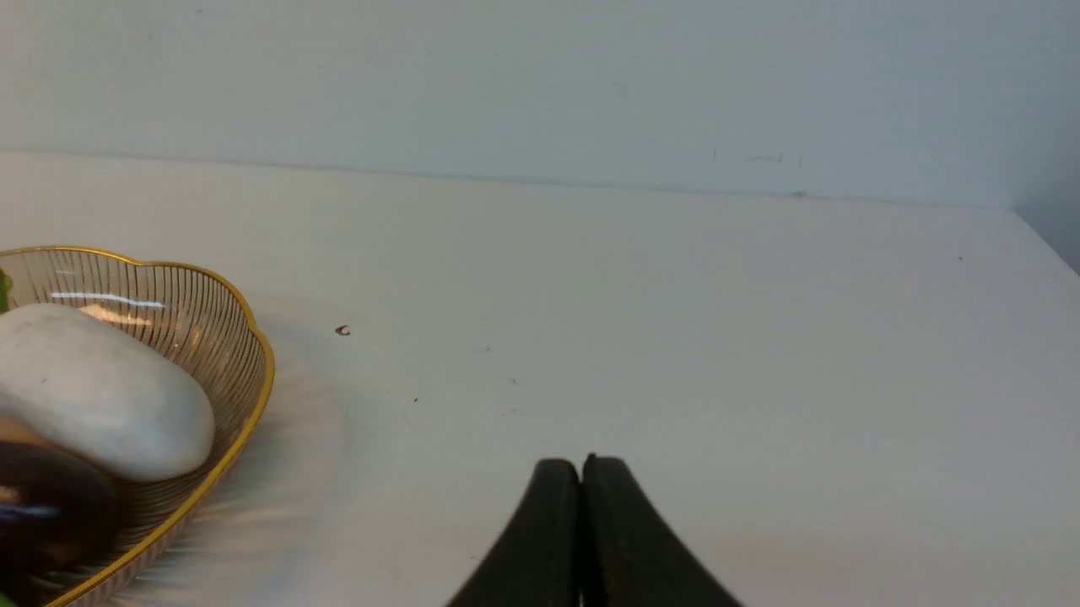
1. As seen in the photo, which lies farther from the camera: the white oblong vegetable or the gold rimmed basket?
The gold rimmed basket
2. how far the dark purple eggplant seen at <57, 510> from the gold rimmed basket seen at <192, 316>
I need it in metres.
About 0.133 m
